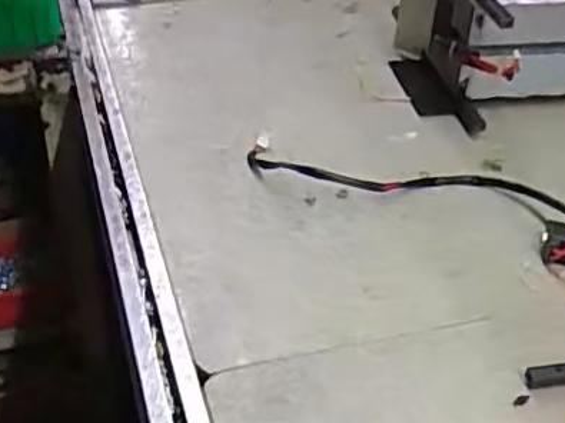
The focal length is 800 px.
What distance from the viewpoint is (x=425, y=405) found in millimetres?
549

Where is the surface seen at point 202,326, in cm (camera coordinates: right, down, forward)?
(-6.0, 8.6, 59.5)

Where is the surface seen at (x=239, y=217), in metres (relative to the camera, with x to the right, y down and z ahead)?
(-0.038, 0.006, 0.697)

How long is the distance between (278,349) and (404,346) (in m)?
0.093

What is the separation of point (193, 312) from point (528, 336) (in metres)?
0.254

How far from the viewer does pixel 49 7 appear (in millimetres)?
863

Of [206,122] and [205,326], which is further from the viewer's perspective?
[206,122]

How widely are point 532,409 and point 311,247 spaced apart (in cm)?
21.5

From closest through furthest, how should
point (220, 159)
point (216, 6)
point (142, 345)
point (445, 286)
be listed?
point (142, 345), point (445, 286), point (220, 159), point (216, 6)

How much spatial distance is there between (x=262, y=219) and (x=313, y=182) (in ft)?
0.200

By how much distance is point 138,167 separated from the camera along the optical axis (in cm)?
74.5

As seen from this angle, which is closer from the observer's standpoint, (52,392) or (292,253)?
(292,253)

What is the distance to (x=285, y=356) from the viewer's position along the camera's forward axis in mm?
575

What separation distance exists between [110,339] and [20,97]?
0.383 meters

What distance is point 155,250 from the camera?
64.8cm

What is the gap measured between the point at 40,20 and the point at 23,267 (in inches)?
16.44

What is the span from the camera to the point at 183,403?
0.539m

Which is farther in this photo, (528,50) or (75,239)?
(75,239)

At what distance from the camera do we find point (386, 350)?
1.909 feet

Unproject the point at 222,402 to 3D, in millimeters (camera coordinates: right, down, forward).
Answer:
(-42, 132, 549)

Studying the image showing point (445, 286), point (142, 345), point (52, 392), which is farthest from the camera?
point (52, 392)

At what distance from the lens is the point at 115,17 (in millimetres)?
1004

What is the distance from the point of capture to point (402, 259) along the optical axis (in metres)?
0.668
